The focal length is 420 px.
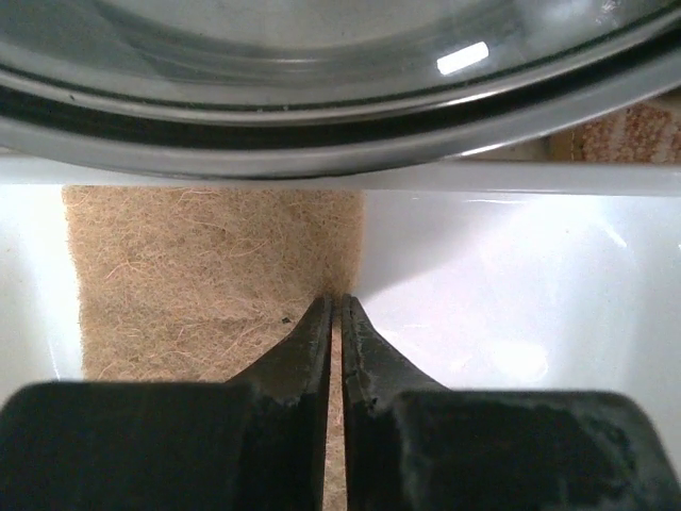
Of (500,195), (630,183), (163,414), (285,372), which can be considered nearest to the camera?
(163,414)

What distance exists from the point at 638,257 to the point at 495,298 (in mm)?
47

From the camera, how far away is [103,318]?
15.0cm

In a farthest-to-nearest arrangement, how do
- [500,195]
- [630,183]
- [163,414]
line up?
[500,195] → [630,183] → [163,414]

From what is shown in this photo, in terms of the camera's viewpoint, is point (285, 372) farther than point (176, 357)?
No

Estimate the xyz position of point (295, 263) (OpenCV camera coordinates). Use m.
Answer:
(-0.016, 0.002, 0.141)

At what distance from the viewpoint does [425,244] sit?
0.453ft

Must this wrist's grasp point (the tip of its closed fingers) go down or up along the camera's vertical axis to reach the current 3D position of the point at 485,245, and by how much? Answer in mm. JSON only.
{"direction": "up", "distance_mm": 22}

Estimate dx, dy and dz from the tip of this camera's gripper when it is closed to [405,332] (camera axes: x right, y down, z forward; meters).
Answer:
(0.028, 0.009, 0.001)

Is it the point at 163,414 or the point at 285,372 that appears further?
the point at 285,372

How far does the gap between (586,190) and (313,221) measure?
0.080 m

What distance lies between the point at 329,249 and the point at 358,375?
0.065 metres

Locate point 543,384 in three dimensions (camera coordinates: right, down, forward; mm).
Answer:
(75, 48, 156)

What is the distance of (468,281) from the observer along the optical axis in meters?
0.142

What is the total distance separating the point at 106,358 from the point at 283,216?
8.8 centimetres

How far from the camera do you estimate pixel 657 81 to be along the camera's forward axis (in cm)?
5.2

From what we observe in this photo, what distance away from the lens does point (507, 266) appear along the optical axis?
0.458 ft

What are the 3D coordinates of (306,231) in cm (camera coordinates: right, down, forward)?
(-1.2, -0.9, 13.7)

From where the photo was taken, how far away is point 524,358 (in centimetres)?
15.2

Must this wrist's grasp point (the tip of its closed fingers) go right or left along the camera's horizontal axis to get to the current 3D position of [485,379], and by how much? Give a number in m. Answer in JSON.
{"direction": "right", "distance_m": 0.059}

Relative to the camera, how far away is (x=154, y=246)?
14.0 centimetres

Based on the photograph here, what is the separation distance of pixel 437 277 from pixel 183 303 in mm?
88

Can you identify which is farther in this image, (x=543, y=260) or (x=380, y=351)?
(x=543, y=260)

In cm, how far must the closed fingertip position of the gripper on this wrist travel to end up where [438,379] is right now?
5.1

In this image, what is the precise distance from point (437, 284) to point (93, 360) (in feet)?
0.429

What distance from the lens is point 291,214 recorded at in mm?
135

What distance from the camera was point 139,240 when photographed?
0.459ft
